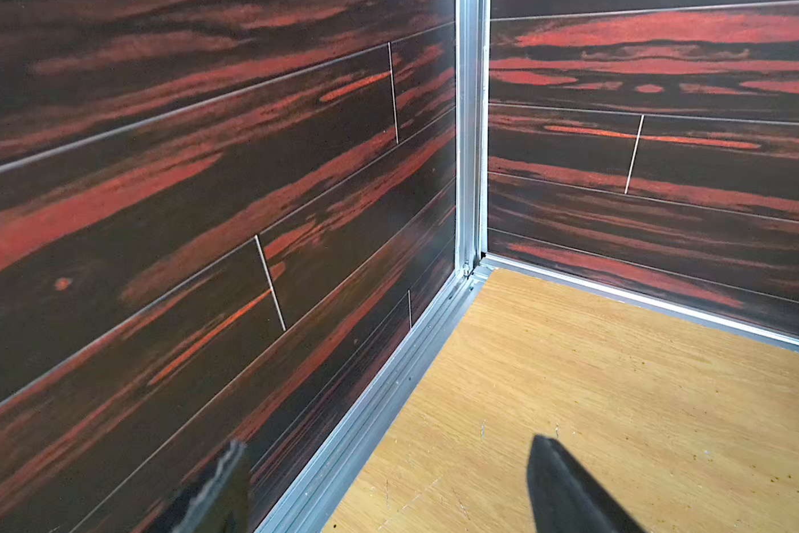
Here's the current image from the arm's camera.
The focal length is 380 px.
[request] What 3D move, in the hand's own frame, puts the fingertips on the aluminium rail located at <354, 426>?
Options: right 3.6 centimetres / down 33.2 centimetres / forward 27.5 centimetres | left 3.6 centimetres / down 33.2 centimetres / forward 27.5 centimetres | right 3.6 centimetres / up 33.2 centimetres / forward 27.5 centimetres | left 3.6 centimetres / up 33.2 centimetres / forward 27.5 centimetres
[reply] left 3.6 centimetres / down 33.2 centimetres / forward 27.5 centimetres
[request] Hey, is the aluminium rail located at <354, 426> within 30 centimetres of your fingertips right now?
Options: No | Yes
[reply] No
